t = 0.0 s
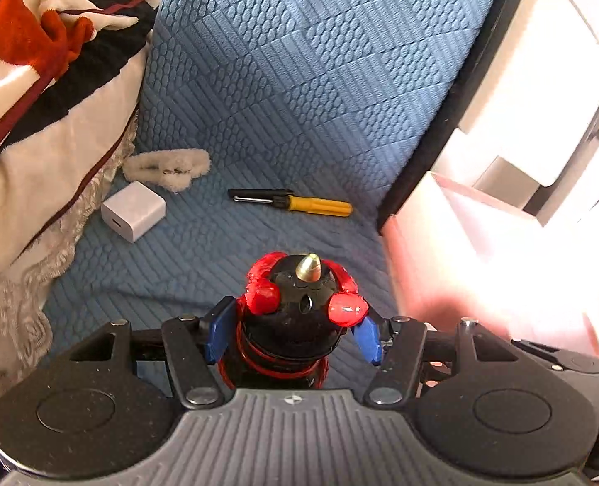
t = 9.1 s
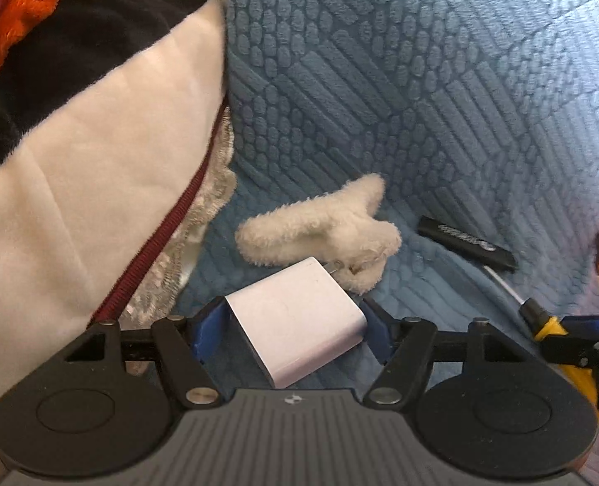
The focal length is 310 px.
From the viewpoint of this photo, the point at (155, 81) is 117 mm away.
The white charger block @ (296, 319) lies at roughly 128 mm from the camera.
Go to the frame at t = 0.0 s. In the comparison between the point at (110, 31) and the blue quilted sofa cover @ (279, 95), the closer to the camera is the point at (110, 31).
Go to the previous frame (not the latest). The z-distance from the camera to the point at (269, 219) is 388 mm.
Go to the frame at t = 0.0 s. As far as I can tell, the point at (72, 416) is 44 mm from the camera.
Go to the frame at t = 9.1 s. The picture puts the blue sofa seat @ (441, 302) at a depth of 184 mm.
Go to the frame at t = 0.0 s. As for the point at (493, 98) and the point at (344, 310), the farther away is the point at (493, 98).
